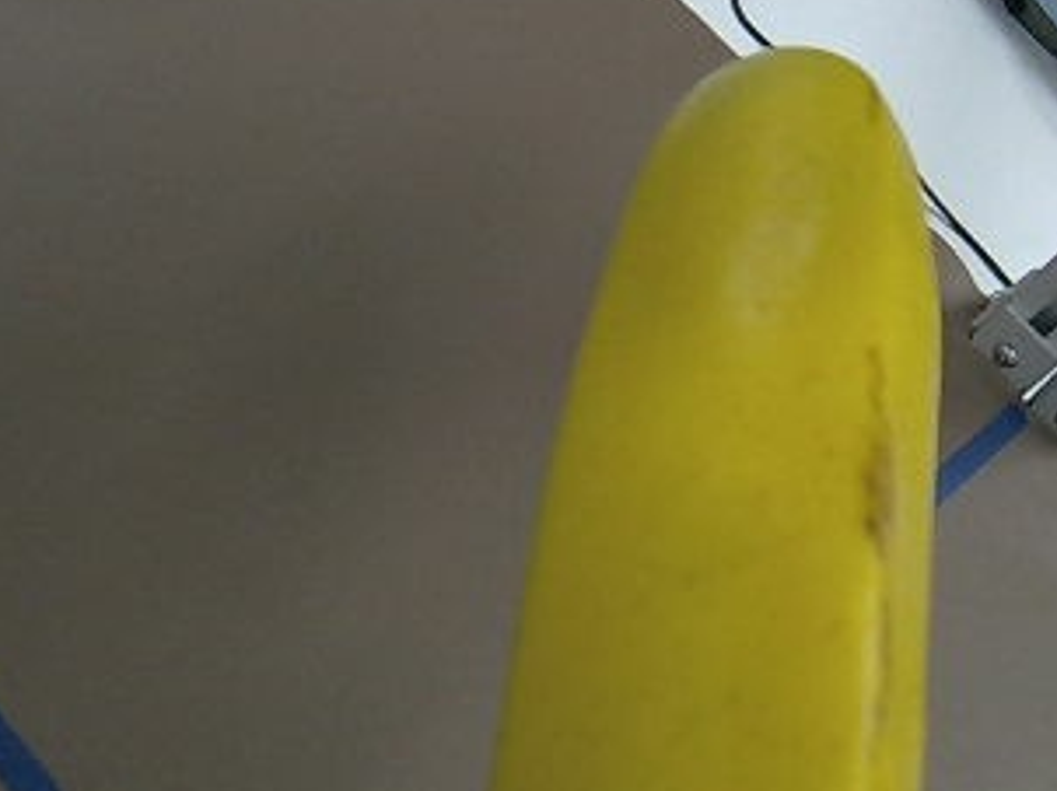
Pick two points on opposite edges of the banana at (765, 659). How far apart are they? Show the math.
Actual span ≈ 3.2 cm
Endpoints: (517, 653), (926, 664)
Span in pixels = sqrt((926 - 517)^2 + (664 - 653)^2) = 409 px
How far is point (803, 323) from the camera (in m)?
0.138
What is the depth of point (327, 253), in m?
0.511
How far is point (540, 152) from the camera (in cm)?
57.6
